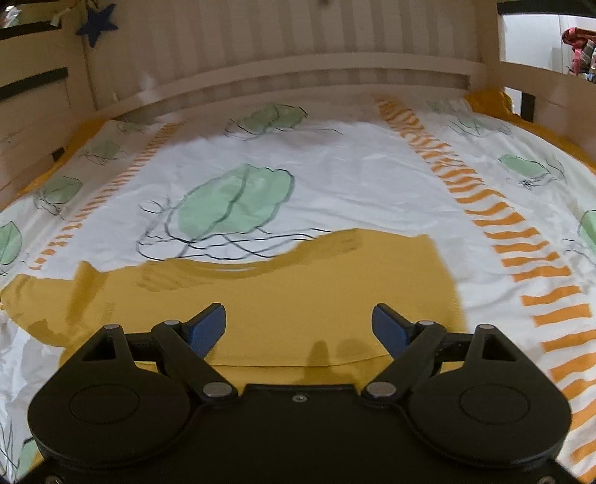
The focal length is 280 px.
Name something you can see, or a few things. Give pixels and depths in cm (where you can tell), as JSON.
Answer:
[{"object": "dark star", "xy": [97, 23]}, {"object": "garment", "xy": [298, 290], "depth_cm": 26.7}, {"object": "bed cover", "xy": [354, 178], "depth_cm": 45.9}]

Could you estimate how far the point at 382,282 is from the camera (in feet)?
0.843

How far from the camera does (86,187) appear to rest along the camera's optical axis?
0.651 m

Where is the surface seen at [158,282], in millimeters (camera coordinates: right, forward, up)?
(-177, 311, -48)

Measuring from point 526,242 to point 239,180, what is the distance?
498 millimetres

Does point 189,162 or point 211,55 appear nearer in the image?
point 189,162

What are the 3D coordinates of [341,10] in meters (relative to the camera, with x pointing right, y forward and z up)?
(0.161, 0.801, 0.927)

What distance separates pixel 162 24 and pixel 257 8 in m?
0.426

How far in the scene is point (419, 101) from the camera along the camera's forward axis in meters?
0.837

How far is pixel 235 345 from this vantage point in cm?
22.5

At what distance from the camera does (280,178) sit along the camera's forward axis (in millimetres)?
493

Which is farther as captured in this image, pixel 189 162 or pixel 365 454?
pixel 189 162

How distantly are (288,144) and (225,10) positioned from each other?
2.528 feet

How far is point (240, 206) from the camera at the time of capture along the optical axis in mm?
445

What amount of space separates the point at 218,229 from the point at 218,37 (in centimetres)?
98.1

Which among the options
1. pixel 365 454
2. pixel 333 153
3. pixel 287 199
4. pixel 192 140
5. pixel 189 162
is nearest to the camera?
pixel 365 454

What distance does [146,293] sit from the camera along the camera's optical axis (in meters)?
0.296

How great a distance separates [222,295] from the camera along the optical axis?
0.278m
